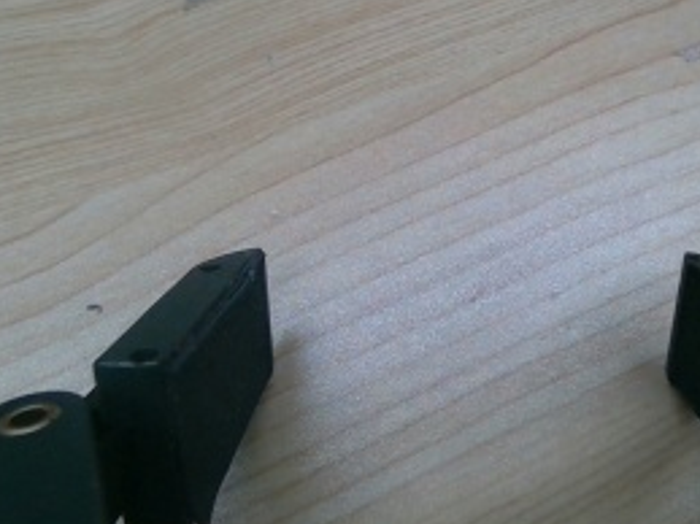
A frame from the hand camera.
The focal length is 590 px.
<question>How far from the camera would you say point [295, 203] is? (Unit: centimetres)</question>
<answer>12.7</answer>
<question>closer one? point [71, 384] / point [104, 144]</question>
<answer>point [71, 384]</answer>
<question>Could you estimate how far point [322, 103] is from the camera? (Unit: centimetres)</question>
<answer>14.0</answer>
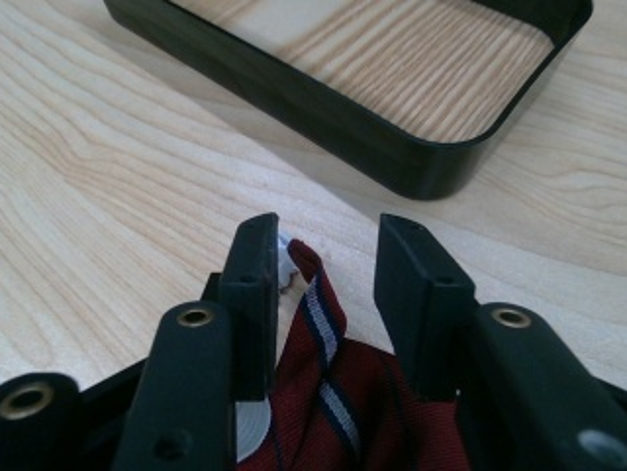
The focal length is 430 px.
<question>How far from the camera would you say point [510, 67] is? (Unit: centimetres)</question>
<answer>16.7</answer>
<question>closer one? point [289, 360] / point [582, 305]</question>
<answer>point [289, 360]</answer>
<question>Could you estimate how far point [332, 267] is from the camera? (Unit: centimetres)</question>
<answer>13.9</answer>
